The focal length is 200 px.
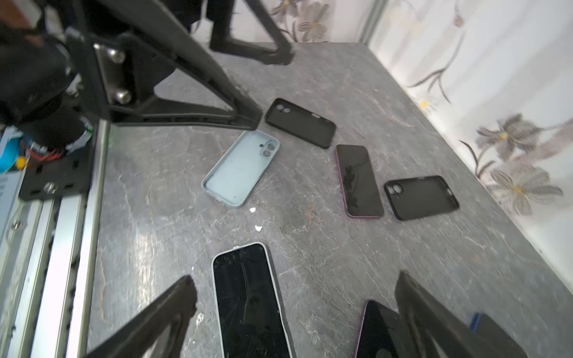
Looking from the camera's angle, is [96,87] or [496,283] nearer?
[96,87]

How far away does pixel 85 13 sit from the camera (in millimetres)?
76

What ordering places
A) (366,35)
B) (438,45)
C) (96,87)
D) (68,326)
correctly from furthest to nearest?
1. (366,35)
2. (438,45)
3. (68,326)
4. (96,87)

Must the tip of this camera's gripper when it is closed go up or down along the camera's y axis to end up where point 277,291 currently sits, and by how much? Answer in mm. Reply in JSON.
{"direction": "down", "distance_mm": 103}

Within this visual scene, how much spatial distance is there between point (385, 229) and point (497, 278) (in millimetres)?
202

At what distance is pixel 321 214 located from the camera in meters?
0.345

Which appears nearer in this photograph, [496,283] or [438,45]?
[496,283]

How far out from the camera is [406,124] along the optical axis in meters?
0.512

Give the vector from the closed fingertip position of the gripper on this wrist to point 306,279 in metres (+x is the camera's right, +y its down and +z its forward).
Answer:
(0.019, 0.094, 0.195)

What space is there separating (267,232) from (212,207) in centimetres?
9.4

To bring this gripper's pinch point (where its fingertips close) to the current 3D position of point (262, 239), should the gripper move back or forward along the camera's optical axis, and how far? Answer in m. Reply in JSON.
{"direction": "forward", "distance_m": 0.212}

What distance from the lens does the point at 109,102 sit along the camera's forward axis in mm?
100

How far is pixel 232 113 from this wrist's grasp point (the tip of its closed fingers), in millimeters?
90

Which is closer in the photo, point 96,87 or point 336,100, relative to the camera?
point 96,87

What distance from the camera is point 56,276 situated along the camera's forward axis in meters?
0.238

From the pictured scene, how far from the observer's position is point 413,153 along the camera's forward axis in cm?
46.3

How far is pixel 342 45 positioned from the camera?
2.183 ft

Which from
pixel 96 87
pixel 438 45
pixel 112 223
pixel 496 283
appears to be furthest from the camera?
pixel 438 45

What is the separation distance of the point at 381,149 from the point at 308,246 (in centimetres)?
26.8

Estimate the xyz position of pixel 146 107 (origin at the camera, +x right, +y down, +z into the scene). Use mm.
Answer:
(-80, -33, 110)

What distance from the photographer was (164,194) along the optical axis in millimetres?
313

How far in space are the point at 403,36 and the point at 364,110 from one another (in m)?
0.299

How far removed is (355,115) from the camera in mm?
493

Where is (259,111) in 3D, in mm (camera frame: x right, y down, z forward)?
(-19, -32, 113)

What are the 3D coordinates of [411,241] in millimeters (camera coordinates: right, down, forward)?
(203, 113, 350)

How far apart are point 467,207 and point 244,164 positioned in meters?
0.451

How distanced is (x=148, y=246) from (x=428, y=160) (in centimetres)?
54.8
